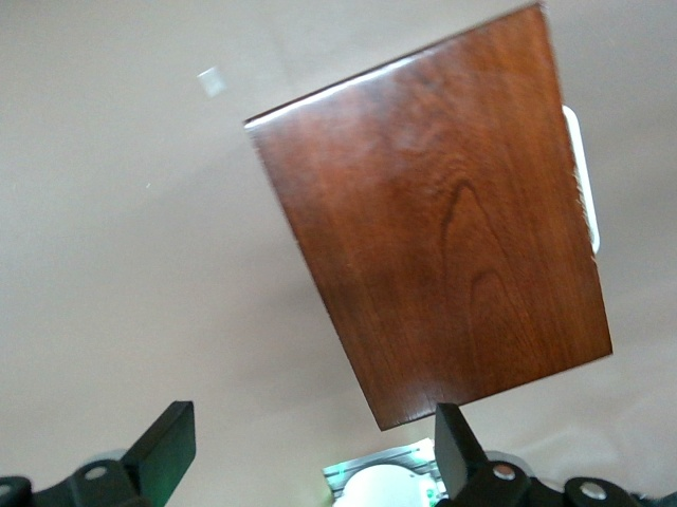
(1) To pick up the box located at (445, 244), how wide is it across, in millimetres? A rough figure will do. Digits only.
Solution: 252
(2) I'd like the distance from the camera to the box located at (445, 244). Report lengths in millimetres. A rough figure will do. Digits only.
Solution: 377
